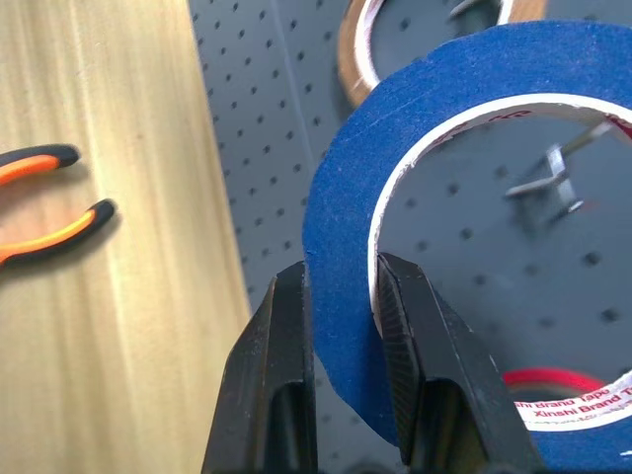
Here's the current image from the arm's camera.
Query: In this picture, how far from the camera is the blue tape at pixel (x=464, y=90) in centimetres? Leave out the unit.
Result: 9.6
Query: In this picture, how far from the camera is the surface at (x=32, y=327) in centimetres? Leave out the unit.
Result: 19.8
Query: In this picture, how far from the camera is the surface at (x=612, y=449) in centimetres? Leave out the unit.
Result: 8.7
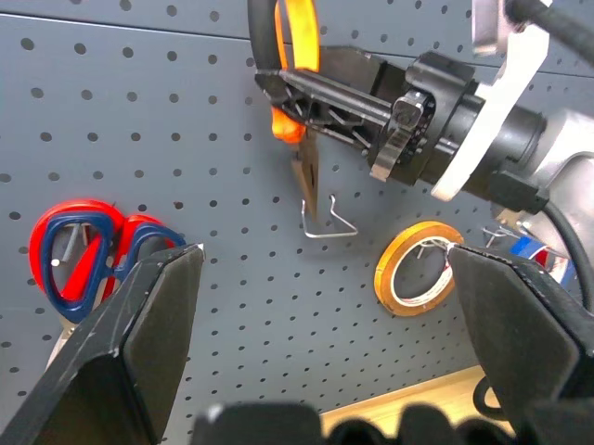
Query: In this picture, how far from the camera is the surface at (x=123, y=416) in centimetres? Leave out the unit.
Result: 6.4
Query: In this picture, how far from the camera is the surface at (x=123, y=349) in centimetres? Leave out the unit.
Result: 6.2
Query: In this picture, how far from the camera is the surface at (x=50, y=276) in centimetres? Leave out the unit.
Result: 22.3
